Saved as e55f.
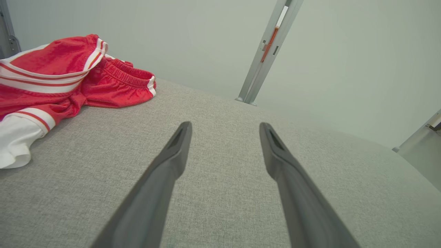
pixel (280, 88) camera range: 0.748 meters.
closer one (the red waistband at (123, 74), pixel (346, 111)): The red waistband at (123, 74).
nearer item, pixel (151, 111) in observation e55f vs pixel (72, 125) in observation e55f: Pixel (72, 125) in observation e55f.
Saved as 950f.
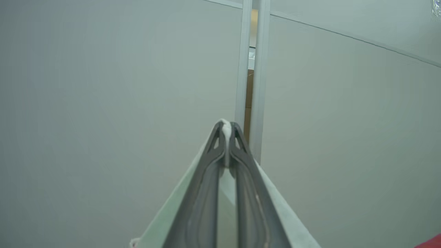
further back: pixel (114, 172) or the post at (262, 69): The post at (262, 69).
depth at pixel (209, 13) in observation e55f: 0.596 meters.
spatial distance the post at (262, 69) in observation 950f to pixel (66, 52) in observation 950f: 0.491 meters.
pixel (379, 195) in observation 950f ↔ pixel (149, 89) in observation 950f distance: 0.833 meters.
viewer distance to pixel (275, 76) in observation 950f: 0.503 meters.
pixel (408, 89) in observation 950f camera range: 0.636 meters.
